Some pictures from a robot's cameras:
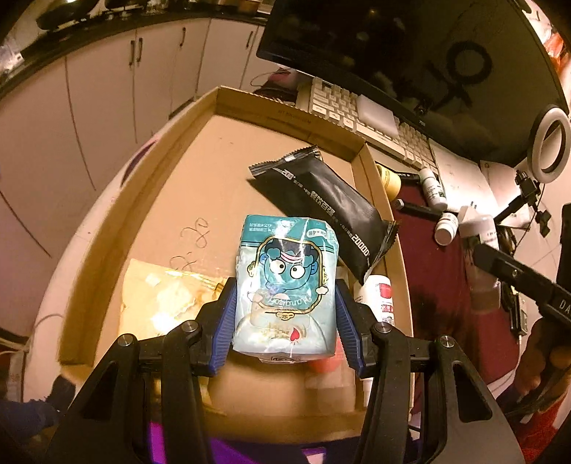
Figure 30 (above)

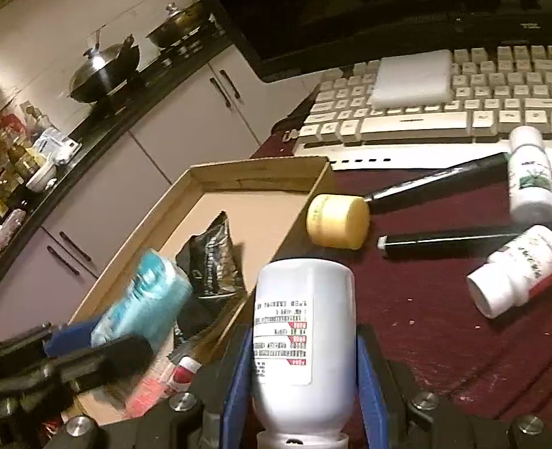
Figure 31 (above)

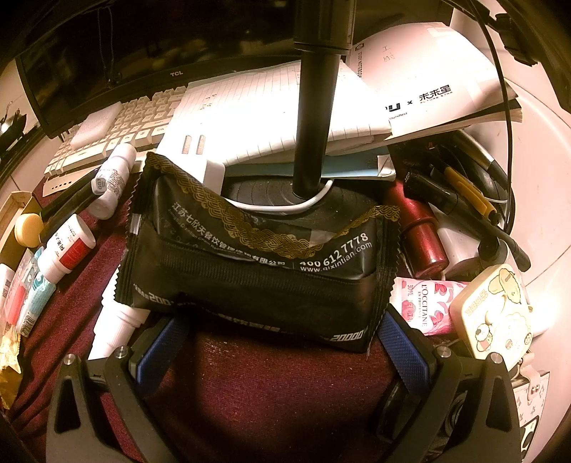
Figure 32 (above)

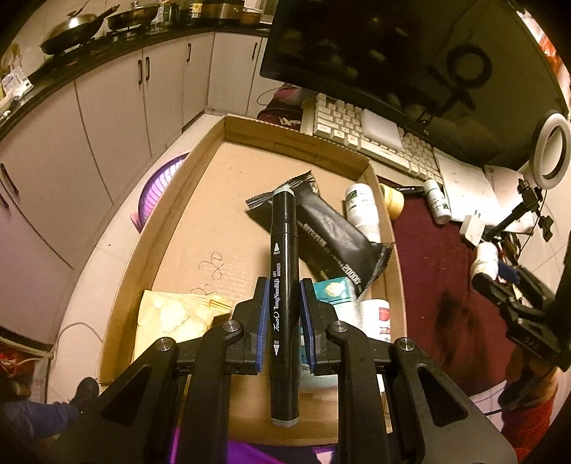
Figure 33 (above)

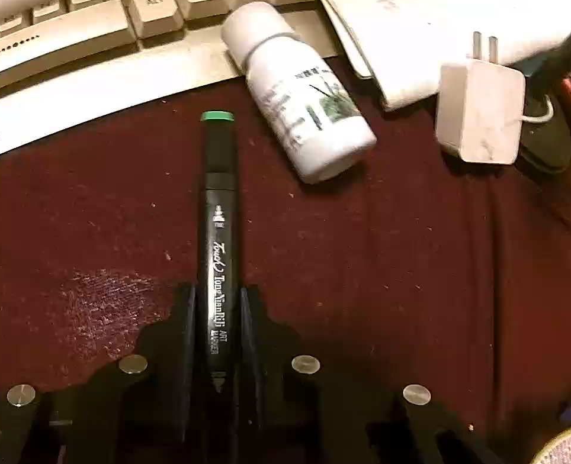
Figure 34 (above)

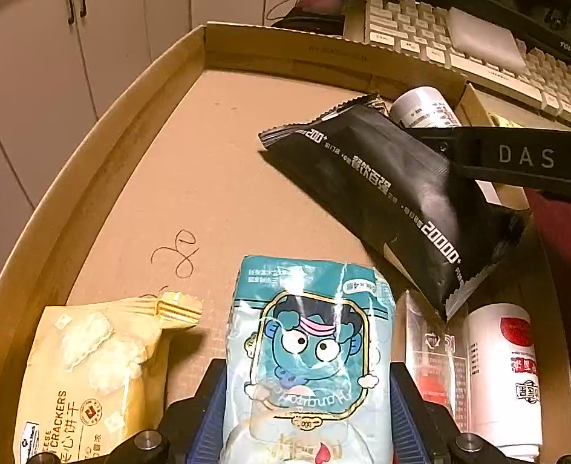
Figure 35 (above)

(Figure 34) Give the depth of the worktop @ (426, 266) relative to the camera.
roughly 158 mm
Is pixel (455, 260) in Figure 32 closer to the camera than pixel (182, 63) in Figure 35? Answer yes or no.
yes
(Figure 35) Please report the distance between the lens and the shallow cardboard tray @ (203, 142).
roughly 209 mm
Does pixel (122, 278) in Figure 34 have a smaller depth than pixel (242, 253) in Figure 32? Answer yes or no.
no
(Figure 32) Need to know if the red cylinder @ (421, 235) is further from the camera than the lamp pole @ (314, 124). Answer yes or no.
yes
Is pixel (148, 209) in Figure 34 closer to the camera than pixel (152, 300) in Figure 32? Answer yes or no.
no
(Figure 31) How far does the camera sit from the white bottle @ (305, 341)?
roughly 100 mm
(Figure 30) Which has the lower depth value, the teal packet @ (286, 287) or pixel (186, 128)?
the teal packet @ (286, 287)
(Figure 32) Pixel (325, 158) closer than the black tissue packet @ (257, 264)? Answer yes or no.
no
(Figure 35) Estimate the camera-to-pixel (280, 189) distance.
roughly 189 mm
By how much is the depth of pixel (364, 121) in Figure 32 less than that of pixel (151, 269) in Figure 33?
34 mm
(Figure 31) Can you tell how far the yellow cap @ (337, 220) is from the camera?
roughly 249 mm
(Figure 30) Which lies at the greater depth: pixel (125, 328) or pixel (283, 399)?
pixel (283, 399)
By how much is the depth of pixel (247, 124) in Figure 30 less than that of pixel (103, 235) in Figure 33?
577 mm
